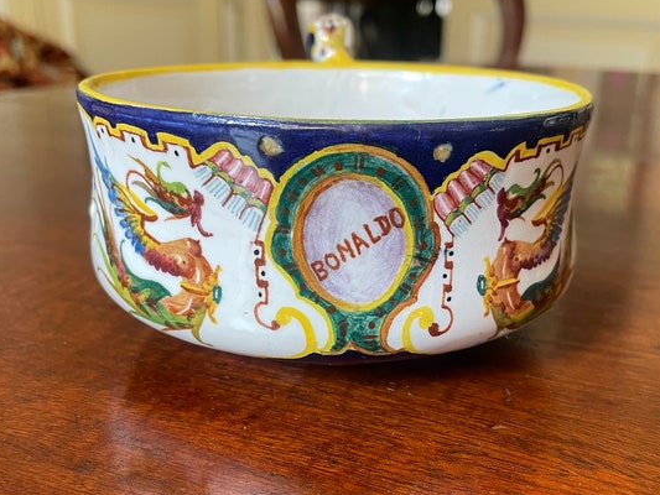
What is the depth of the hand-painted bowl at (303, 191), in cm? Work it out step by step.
Edges: (90, 210), (571, 210)
Real size: about 15.8 cm
Size in the image = 571 - 90 = 481 px
Focal length: about 800 px
Distance = focal length * real size / size in the image = 800 * 15.8 / 481 = 26.3 cm
